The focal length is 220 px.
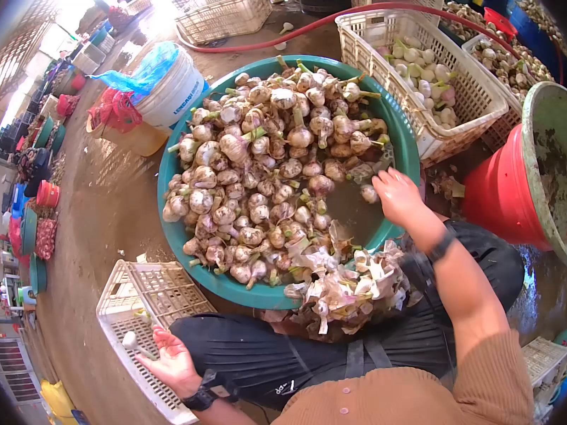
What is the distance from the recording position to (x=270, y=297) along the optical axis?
0.463 m

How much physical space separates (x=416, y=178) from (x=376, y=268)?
235mm

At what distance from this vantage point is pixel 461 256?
0.244 meters

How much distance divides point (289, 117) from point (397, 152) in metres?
0.294

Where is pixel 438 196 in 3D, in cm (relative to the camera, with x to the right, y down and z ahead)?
(53.4, -5.8, 61.0)

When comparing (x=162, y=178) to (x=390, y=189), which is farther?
(x=162, y=178)

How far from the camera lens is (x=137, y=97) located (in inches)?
18.36

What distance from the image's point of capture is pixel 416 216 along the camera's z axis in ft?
1.042

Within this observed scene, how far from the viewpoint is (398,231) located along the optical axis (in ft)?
1.426

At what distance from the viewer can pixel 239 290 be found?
0.491m

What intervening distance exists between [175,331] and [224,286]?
17.1 centimetres

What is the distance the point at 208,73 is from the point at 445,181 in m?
1.219

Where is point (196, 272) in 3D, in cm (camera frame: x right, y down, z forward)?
(-23.1, 16.0, 53.1)

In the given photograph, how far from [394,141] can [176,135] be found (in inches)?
26.27

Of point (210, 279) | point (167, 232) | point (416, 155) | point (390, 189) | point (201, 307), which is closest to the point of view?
point (390, 189)

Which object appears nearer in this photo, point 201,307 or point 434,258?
point 434,258

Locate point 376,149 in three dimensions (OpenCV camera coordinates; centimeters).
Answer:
(24.4, -16.7, 52.1)

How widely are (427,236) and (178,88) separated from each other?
766mm

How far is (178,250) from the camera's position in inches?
21.99

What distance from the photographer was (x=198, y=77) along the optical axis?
0.639 metres

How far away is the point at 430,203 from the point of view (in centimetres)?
62.0

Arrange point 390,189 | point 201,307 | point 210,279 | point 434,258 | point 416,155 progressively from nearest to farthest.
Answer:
point 434,258, point 390,189, point 416,155, point 210,279, point 201,307
